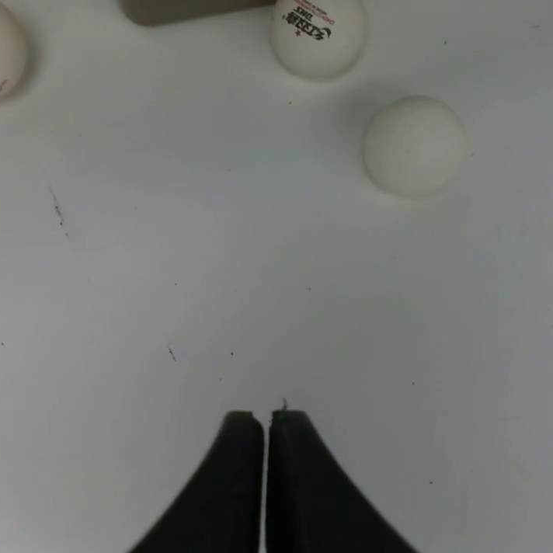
Before I do anything, I need to know how wide the plain ball at pixel (x=412, y=146) is. Answer in centimetres. Reply in plain English.
=> That'd be about 3.9 centimetres.
